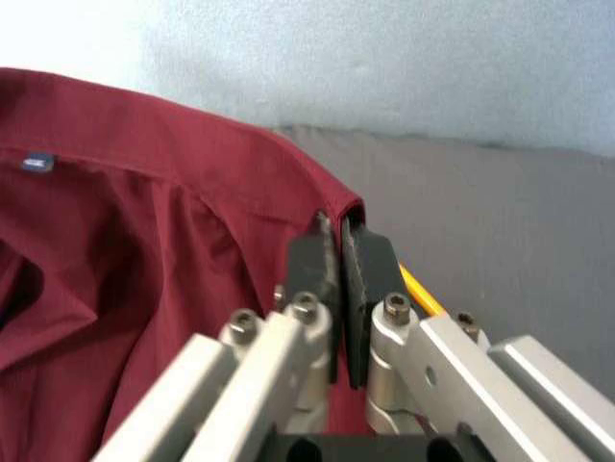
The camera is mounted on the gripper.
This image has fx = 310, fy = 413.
[request] In this photo, does the surface at (454, 232) lie less than 60 centimeters from the point the shot was taken from?
A) Yes
B) No
[reply] A)
[request] Please tell me the depth of the surface at (505, 280) as seen from the camera.
A) 15.3 centimeters
B) 95.6 centimeters
C) 51.9 centimeters
D) 28.1 centimeters
[reply] D)
[request] The surface at (477, 310) — depth?
A) 27.5 centimeters
B) 50.1 centimeters
C) 15.1 centimeters
[reply] A)
[request] Where along the depth axis is the surface at (563, 346), counting from the camera?
A) 25.5 centimeters
B) 39.8 centimeters
C) 16.4 centimeters
[reply] A)
[request] Estimate how far from the lens the surface at (467, 246) is.
A) 29.8 centimeters
B) 114.8 centimeters
C) 58.5 centimeters
[reply] A)
